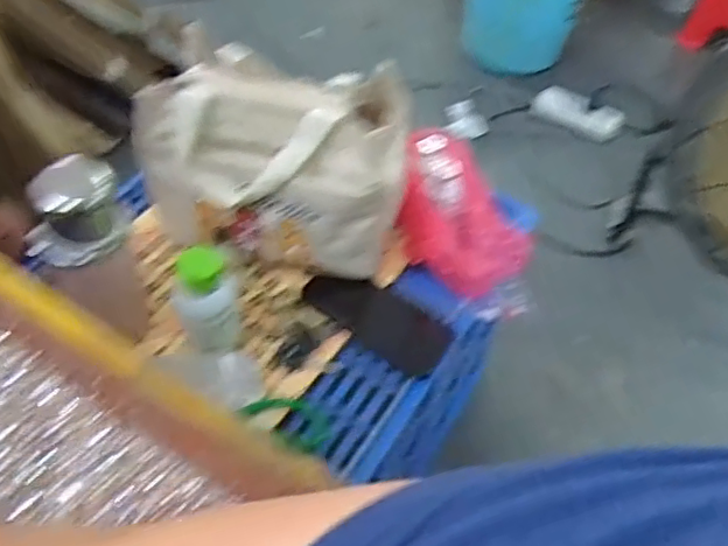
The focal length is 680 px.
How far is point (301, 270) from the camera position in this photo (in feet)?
2.563

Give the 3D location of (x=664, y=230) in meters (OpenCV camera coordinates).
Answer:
(0.598, -0.085, 1.359)

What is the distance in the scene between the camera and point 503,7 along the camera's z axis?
5.361 feet

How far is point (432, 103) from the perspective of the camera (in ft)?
5.289

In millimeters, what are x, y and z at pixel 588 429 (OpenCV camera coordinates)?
(386, 269, 1172)

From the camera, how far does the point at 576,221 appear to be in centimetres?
142.8

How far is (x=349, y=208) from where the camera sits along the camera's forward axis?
0.676m

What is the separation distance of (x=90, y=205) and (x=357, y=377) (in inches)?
12.49

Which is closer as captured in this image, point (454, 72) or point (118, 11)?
point (118, 11)

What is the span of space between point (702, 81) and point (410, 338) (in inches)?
30.44

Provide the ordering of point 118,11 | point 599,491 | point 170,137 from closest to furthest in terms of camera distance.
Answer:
point 599,491
point 170,137
point 118,11

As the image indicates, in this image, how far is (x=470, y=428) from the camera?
43.18 inches

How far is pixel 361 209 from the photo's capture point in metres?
0.684

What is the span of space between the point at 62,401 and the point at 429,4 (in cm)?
208.1

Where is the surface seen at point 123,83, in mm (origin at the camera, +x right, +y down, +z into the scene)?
(-481, -378, 1363)

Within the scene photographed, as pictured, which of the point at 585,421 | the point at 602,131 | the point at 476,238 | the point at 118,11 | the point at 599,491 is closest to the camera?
the point at 599,491

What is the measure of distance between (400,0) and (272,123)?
1.644 m

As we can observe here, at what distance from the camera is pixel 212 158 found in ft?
2.240

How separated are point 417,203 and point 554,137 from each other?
3.619 ft

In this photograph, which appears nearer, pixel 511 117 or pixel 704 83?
pixel 704 83

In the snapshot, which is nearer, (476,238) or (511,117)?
(476,238)

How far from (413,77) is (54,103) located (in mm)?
1230

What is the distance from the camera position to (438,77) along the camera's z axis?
220.8cm
